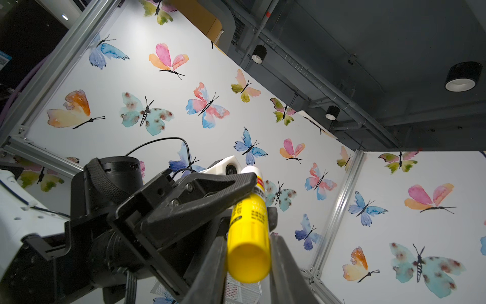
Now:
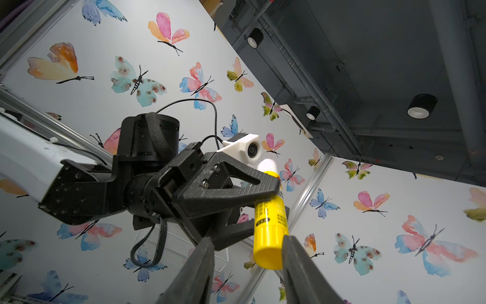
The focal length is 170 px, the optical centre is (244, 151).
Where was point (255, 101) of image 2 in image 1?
[264, 109]
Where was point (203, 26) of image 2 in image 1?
[200, 47]
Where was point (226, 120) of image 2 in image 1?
[237, 134]
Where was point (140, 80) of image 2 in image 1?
[147, 111]
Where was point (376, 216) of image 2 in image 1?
[440, 215]
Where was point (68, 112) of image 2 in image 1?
[85, 153]
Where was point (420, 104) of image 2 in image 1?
[461, 75]
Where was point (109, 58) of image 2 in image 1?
[117, 95]
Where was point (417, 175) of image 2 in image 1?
[485, 153]
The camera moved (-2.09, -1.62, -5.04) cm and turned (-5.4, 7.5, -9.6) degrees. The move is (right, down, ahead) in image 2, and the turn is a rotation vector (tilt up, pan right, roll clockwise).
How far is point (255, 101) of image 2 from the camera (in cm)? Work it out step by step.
Same point in image 1: (264, 109)
Lens distortion: small
With the camera's turn undone = (264, 109) rotated by (5.4, -7.5, 9.6) degrees = (250, 94)
Shift in y = 94 - 101 = -7 px, too small to triangulate
Depth by eye ≈ 73.1 cm
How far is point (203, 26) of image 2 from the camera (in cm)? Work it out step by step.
Same point in image 1: (200, 47)
Lens distortion: small, but non-square pixels can throw off triangulation
Depth by eye ≈ 59.1 cm
